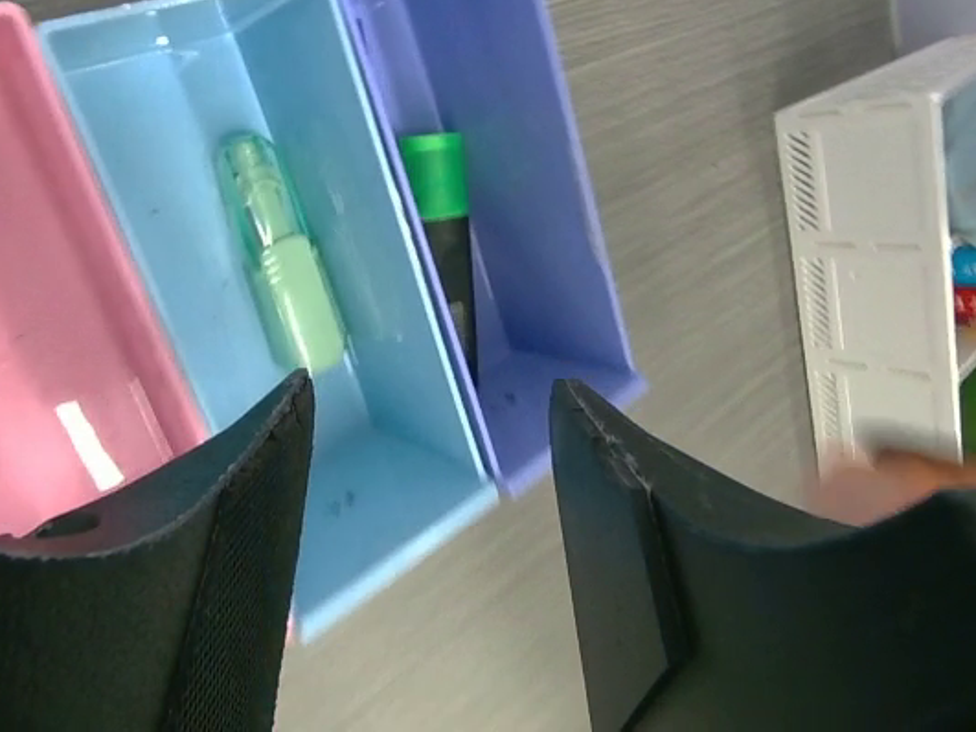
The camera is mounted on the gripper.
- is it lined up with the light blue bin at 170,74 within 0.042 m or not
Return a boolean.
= false
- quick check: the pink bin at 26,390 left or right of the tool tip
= left
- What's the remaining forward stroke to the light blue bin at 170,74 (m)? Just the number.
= 0.123
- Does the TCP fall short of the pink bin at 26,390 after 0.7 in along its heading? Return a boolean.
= true
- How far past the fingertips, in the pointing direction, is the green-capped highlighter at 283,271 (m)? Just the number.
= 0.083
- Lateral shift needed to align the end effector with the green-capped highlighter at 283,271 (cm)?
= left: 5.5
